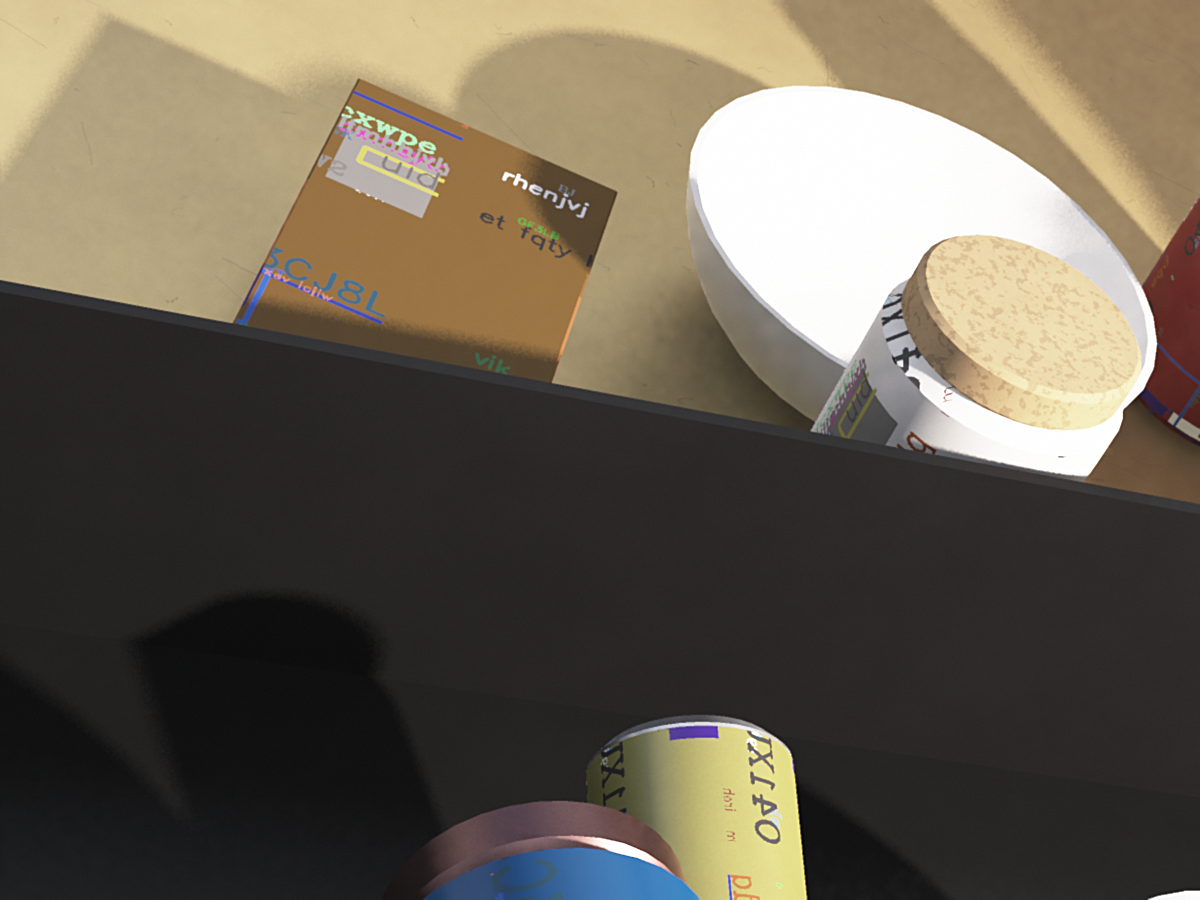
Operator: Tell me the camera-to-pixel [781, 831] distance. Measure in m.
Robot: 0.709 m
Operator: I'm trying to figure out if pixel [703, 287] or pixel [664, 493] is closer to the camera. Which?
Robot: pixel [664, 493]
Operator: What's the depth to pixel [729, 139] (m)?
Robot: 1.028 m
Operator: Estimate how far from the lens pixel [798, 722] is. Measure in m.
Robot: 0.873 m
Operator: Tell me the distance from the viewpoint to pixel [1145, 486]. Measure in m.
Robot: 1.049 m
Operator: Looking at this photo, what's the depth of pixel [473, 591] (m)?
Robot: 0.812 m
